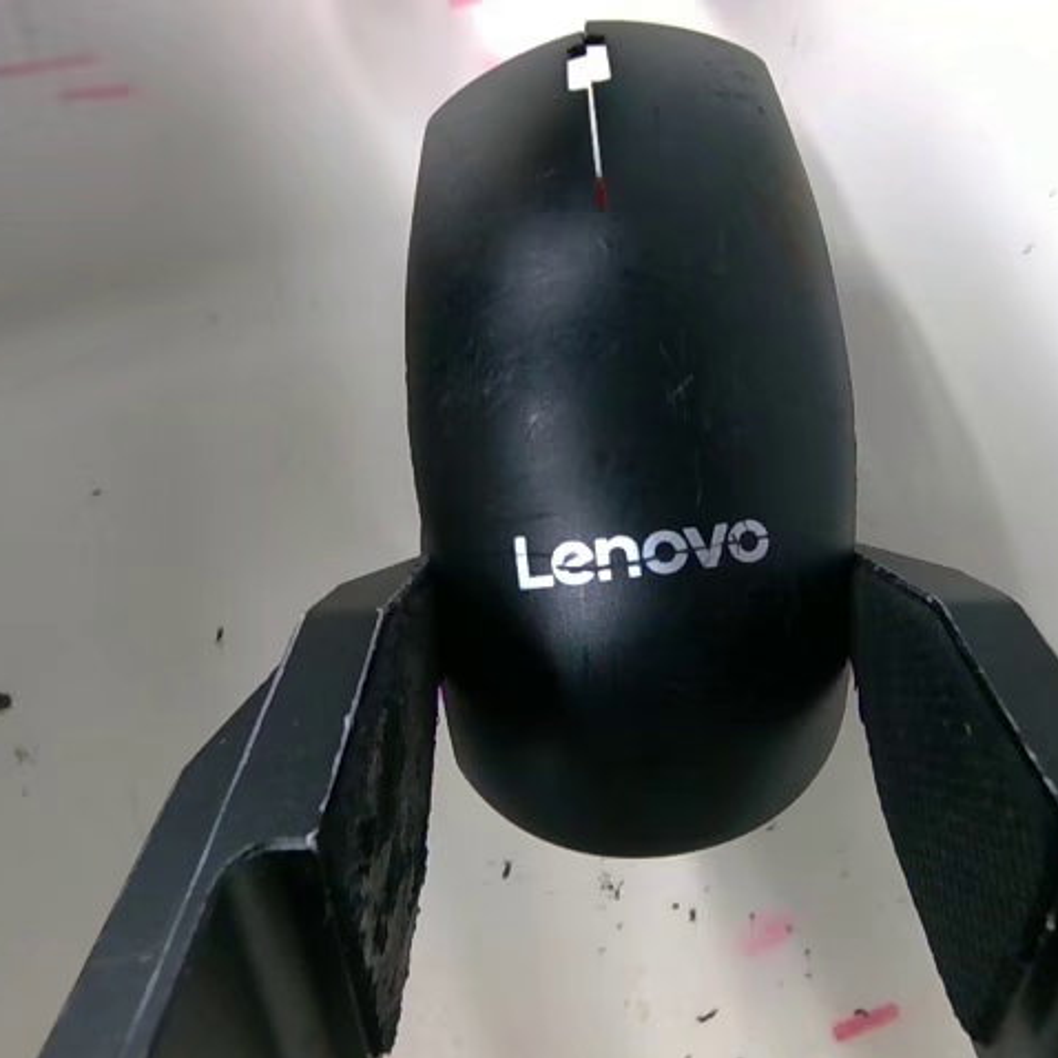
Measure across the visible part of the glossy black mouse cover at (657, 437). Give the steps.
Actual span ≈ 5.0 cm
Endpoints: (413, 451), (851, 427)
Span in pixels = √((851 - 413)² + (451 - 427)²) = 439 px
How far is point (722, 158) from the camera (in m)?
0.100
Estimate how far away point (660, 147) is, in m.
0.099
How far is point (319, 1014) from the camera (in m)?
0.061
